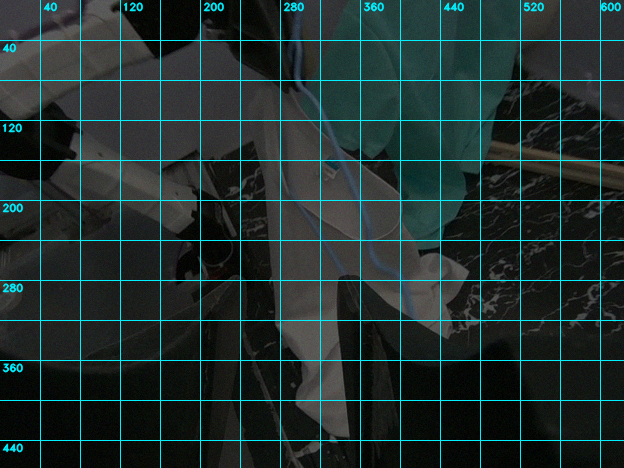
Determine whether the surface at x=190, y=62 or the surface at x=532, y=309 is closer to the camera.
The surface at x=532, y=309.
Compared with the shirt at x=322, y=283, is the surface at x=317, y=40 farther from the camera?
Yes.
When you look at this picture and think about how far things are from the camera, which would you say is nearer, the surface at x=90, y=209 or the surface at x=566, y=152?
The surface at x=566, y=152.
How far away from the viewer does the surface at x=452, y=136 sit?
Around 633 mm.
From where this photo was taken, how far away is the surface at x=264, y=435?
Around 544 mm.
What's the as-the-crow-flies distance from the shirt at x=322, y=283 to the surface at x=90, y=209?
Around 650 mm.
